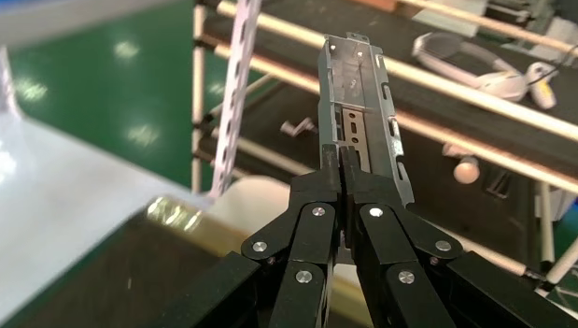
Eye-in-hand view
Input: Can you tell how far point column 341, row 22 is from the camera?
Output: Point column 341, row 22 sits about 123 centimeters away.
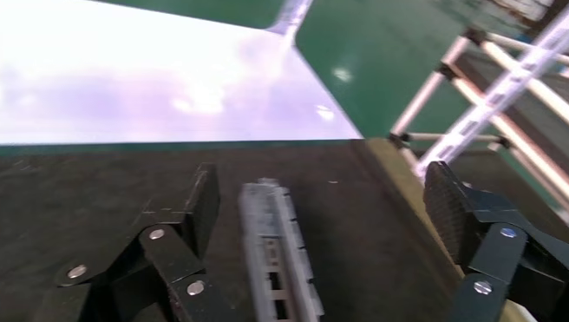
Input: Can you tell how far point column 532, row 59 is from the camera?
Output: Point column 532, row 59 sits about 43 centimeters away.
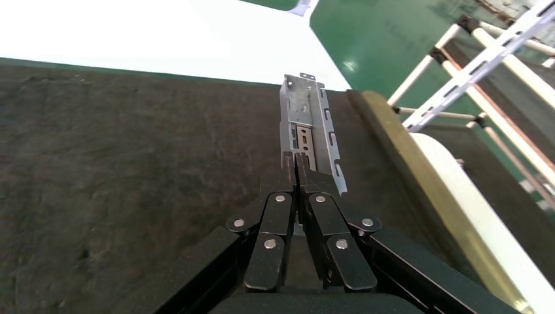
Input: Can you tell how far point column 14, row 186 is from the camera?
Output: Point column 14, row 186 sits about 18 centimeters away.
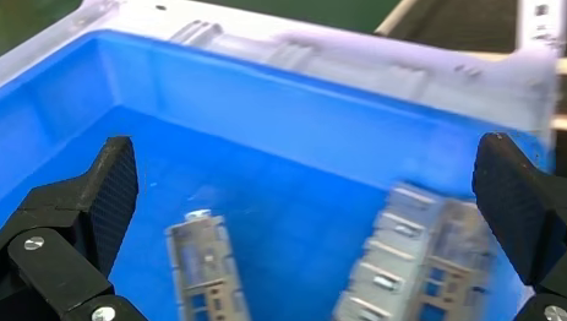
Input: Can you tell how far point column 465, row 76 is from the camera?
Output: Point column 465, row 76 sits about 47 centimeters away.
